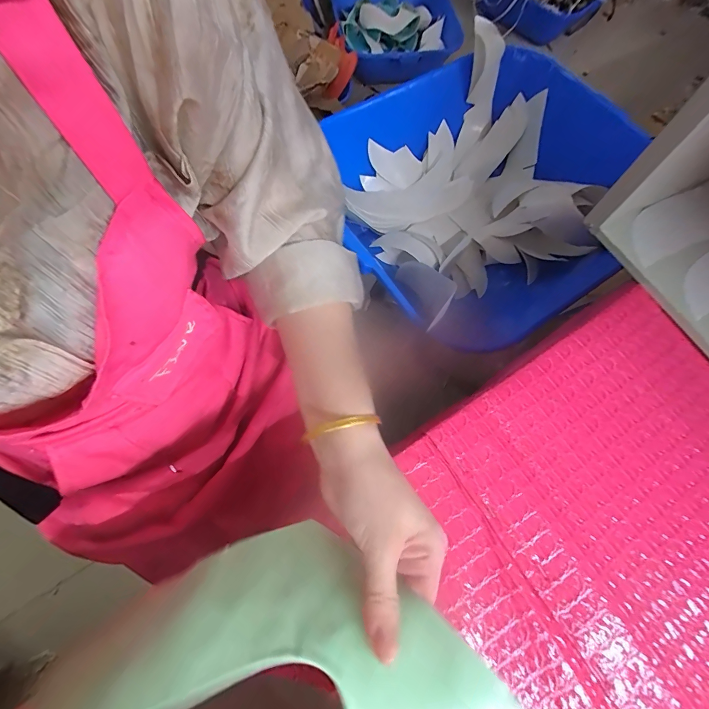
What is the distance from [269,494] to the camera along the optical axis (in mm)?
405

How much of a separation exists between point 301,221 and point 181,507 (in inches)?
13.57

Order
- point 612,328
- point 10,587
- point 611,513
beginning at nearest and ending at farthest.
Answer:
point 611,513 → point 612,328 → point 10,587

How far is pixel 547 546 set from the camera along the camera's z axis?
0.918 feet

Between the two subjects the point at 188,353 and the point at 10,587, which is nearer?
the point at 188,353

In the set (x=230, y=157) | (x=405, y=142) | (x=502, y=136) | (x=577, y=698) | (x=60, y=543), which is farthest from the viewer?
(x=502, y=136)

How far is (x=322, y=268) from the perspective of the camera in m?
0.262

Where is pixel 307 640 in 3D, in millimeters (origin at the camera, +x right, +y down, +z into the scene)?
(-25, 150, 184)

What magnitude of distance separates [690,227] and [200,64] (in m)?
0.499

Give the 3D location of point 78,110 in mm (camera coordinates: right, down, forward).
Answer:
(-120, -106, 152)

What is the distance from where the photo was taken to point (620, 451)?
312 mm

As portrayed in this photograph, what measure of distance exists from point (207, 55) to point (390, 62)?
1795 millimetres

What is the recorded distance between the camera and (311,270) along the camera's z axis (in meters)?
0.260

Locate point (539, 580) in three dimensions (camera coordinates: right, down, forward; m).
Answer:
(0.145, 0.177, 0.273)

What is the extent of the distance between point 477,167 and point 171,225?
85.7 cm

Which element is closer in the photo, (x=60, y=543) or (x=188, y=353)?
(x=188, y=353)

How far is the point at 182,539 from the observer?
39.7 centimetres

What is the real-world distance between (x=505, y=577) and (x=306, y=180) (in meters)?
0.346

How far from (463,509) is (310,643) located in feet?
0.519

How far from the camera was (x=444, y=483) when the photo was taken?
0.296 metres

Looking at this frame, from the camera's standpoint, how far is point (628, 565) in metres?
0.282

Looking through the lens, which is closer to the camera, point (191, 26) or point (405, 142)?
point (191, 26)

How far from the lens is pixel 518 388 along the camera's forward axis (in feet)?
1.060
